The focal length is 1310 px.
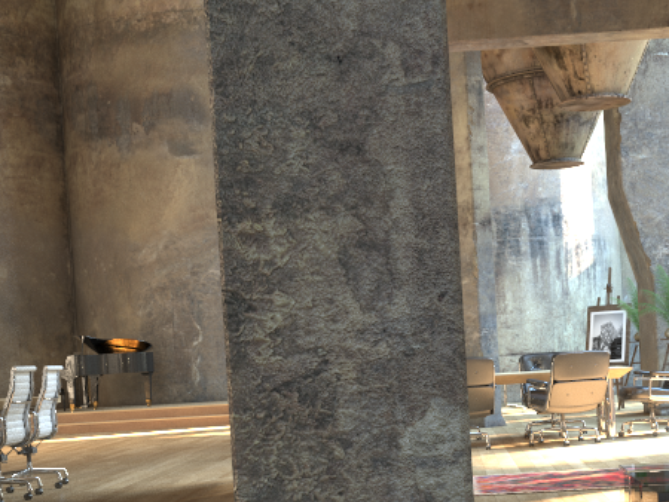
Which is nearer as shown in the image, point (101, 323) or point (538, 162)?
point (538, 162)

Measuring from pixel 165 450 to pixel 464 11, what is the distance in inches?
279

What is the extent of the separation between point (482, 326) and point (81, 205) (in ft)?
37.1

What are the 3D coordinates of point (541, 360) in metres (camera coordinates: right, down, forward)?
(2.27, 1.19, 14.15)

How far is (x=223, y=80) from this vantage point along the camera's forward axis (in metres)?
2.48

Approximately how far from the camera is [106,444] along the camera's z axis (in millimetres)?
17256

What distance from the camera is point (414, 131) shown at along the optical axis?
8.01 ft

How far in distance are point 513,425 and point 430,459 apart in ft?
45.6

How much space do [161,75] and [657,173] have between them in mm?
10804

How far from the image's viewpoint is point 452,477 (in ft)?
7.83

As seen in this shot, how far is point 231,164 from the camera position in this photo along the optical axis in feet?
8.09

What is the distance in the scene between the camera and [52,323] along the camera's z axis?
25.3 metres

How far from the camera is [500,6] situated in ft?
33.5

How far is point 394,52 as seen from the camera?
246 centimetres

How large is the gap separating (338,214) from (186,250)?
2164 centimetres

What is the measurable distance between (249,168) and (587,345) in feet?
57.2

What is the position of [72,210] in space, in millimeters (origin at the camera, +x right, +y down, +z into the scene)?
(-5011, -747, 25581)

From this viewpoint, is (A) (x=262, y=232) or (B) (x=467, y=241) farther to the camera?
(B) (x=467, y=241)

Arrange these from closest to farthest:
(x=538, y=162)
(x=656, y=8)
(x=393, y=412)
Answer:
(x=393, y=412) < (x=656, y=8) < (x=538, y=162)

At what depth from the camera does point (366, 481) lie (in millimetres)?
2397

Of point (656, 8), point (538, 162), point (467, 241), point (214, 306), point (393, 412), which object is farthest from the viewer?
point (214, 306)

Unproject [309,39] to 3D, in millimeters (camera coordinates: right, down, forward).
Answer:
(-43, -387, 2472)

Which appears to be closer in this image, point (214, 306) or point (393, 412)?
point (393, 412)
